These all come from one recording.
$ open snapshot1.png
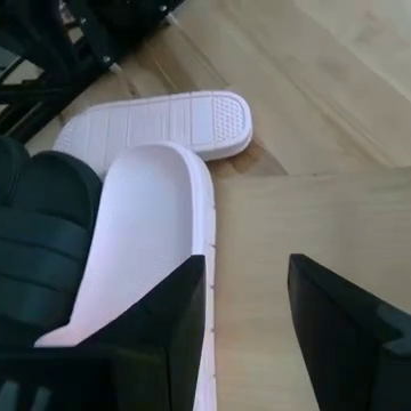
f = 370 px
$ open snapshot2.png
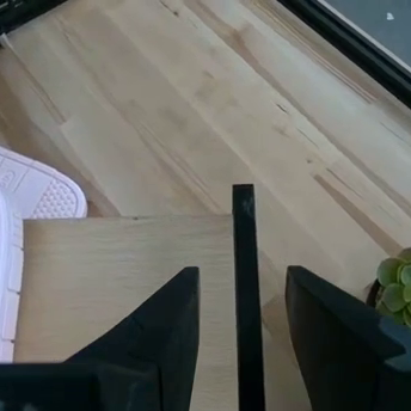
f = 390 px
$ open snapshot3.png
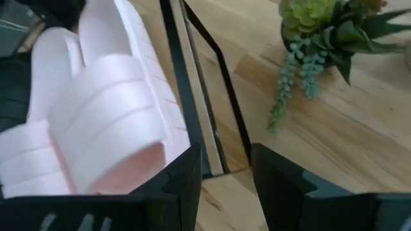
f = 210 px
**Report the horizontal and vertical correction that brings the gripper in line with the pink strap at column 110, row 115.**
8.5 centimeters left and 0.2 centimeters up

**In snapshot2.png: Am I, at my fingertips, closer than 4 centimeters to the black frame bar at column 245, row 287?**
No

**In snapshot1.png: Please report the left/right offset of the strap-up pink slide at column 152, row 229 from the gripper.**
5.0 centimeters left

